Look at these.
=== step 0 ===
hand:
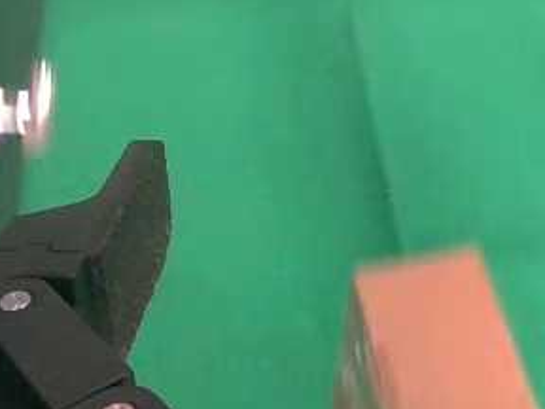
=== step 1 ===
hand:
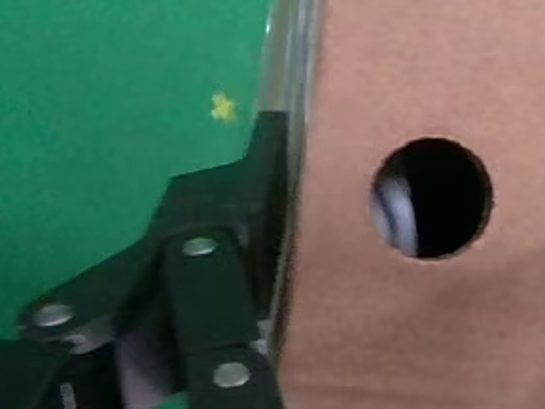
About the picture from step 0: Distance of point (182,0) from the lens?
That's 73.8 cm.
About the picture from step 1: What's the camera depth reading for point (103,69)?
Around 35.9 cm.
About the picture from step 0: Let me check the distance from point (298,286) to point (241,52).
It comes to 22.8 cm.
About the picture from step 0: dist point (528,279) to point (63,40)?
Around 43.2 cm.
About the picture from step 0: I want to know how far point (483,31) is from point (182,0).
It comes to 26.9 cm.
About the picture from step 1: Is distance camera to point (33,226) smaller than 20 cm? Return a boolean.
False
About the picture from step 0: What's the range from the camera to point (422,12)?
About 71.8 cm.
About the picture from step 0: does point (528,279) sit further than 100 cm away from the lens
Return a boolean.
False
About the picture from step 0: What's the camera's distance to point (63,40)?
Point (63,40) sits about 72.1 cm away.
